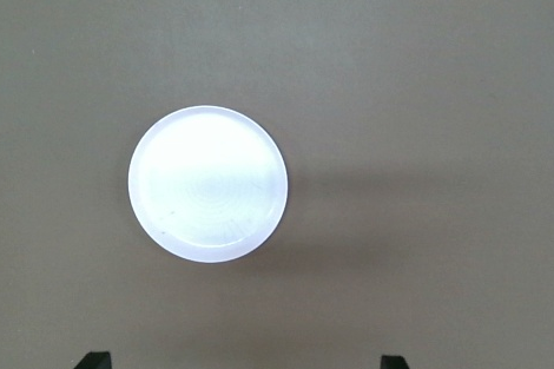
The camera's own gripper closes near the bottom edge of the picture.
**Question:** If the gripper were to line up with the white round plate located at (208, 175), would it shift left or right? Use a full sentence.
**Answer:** Measured against the claw, the white round plate lies left.

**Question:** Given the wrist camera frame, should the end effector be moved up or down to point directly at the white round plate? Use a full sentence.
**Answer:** The gripper, to aim squarely at the white round plate, must move in the image up.

